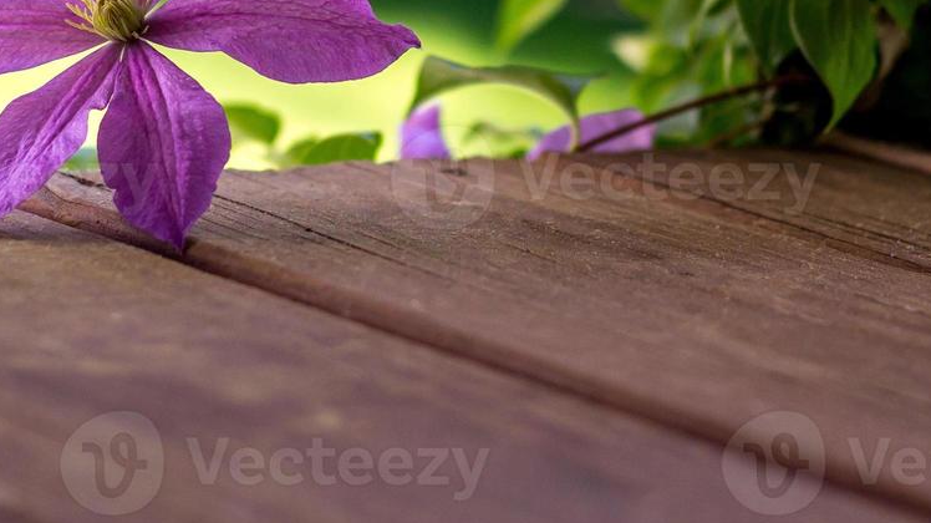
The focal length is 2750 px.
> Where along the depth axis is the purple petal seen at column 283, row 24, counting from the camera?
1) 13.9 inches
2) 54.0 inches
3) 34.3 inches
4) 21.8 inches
4) 21.8 inches
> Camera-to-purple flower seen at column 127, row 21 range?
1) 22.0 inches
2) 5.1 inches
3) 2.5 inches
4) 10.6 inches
1) 22.0 inches
